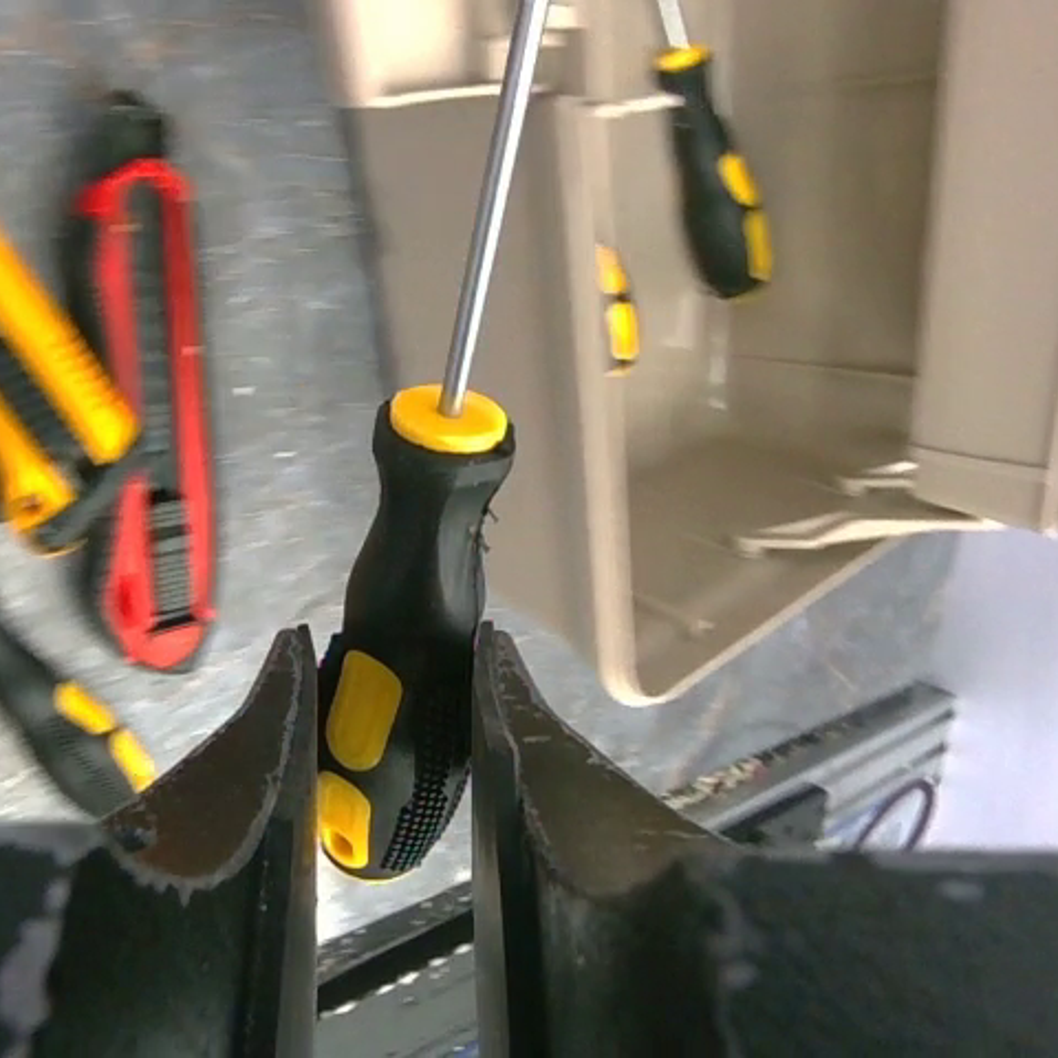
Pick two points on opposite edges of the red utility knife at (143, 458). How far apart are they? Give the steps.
True span ≈ 15.6 cm
Opposite edges: (122, 93), (155, 667)
Apparent span = √((155 − 122)² + (667 − 93)²) = 575 px
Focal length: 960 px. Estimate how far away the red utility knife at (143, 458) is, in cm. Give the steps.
Distance = focal length × true span / apparent span = 960 × 15.6 / 575 = 26.0 cm
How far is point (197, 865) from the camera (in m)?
0.065
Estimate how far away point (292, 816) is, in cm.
8.4
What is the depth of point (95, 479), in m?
0.242
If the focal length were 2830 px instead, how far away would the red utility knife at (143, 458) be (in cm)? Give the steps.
Distance = focal length × true span / apparent span = 2830 × 15.6 / 575 = 76.8 cm
